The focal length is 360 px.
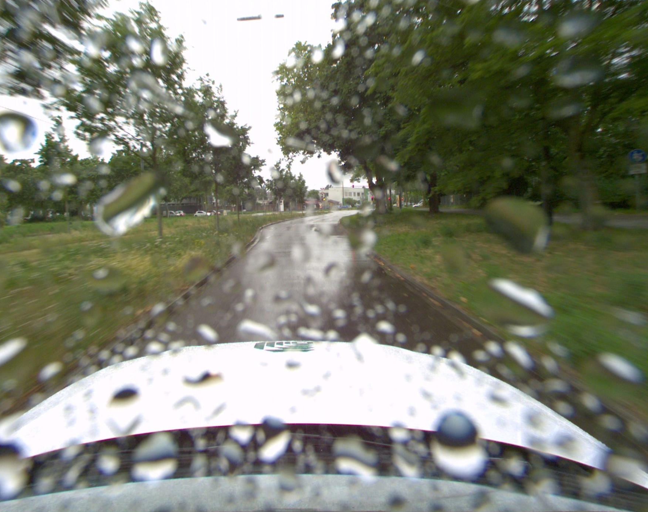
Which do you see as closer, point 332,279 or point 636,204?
point 332,279

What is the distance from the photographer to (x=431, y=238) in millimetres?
10999

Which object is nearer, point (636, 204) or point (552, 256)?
point (552, 256)

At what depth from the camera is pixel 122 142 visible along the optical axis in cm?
859

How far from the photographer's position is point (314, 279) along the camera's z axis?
7.55 meters

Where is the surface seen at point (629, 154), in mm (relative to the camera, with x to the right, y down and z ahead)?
(12884, -4385, 16710)

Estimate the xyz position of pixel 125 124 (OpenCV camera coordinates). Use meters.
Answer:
(-5.30, -3.41, 8.61)

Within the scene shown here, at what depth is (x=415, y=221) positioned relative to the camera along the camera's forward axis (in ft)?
64.5

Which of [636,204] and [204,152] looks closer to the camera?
[204,152]

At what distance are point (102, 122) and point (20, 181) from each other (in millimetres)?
48211

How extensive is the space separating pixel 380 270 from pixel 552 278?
3482 mm

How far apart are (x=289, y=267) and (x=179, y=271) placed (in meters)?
3.51

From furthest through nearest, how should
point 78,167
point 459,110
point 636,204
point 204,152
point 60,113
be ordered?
point 78,167, point 636,204, point 204,152, point 459,110, point 60,113

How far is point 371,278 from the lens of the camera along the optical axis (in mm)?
7859

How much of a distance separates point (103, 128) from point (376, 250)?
8.56 meters

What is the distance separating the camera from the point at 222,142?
49.9 feet

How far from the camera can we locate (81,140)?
27.3 ft

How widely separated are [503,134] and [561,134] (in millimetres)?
1454

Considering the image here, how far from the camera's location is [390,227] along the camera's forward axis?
18.9 meters

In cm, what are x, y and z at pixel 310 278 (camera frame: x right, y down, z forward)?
(-32, 45, 769)

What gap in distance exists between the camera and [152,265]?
20.0 ft

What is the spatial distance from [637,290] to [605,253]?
2.51 m

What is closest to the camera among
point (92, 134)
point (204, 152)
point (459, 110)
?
point (92, 134)
